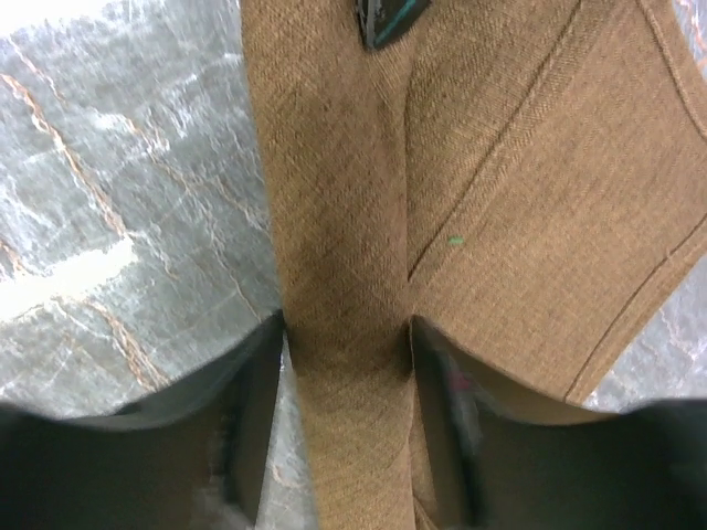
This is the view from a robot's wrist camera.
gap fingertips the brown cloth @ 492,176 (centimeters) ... 7.8
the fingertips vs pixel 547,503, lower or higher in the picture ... higher
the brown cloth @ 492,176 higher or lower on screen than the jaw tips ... higher
